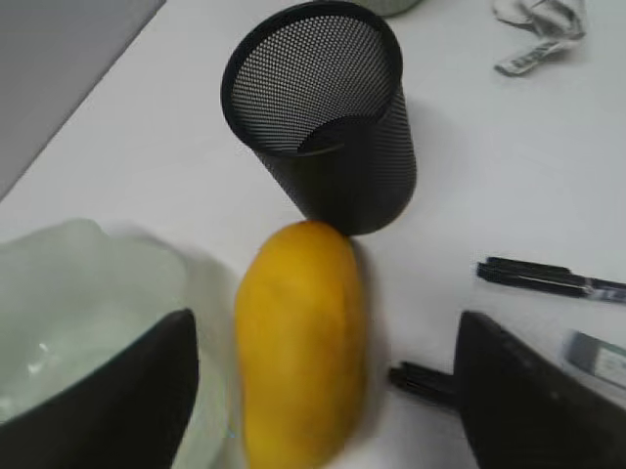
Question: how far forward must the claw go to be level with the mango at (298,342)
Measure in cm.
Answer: Around 7.6 cm.

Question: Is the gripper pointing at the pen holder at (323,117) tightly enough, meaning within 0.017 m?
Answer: No.

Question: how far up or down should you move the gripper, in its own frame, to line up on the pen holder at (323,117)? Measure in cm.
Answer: 2.7 cm up.

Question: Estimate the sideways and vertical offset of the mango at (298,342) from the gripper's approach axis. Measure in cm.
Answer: 0.9 cm left and 5.0 cm down.

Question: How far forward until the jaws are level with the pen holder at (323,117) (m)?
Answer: Around 0.196 m.

